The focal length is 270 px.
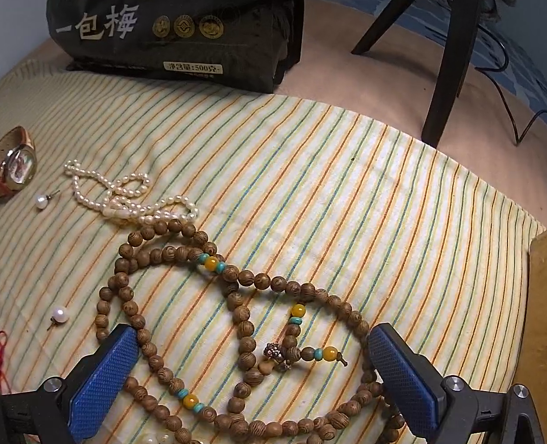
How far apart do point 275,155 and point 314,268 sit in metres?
0.064

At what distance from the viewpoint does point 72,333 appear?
95mm

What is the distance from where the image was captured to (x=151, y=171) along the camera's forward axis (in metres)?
0.138

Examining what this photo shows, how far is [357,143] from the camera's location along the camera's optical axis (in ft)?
0.503

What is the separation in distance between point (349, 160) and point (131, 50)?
0.177 meters

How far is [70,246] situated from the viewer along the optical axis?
0.379 feet

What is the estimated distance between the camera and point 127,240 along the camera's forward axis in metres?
0.116

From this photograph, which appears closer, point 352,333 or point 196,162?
point 352,333

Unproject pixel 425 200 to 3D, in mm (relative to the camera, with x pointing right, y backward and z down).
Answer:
(87, -139, -14)

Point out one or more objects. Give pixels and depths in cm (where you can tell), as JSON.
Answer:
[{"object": "black tripod", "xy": [450, 40]}, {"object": "black printed bag", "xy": [174, 17], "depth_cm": 13.3}, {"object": "long wooden bead necklace", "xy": [241, 333]}, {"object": "pearl strand", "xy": [125, 198]}]

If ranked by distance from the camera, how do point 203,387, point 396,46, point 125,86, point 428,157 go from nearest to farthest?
point 203,387
point 428,157
point 125,86
point 396,46

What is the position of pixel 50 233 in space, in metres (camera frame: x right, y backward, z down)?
(-0.126, -0.118, 0.003)

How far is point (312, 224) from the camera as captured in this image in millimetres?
128

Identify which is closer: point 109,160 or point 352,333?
point 352,333

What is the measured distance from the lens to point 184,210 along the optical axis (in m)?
0.128

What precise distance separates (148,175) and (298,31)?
150mm

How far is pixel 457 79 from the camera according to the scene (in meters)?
0.139

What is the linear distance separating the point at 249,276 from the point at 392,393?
0.074m
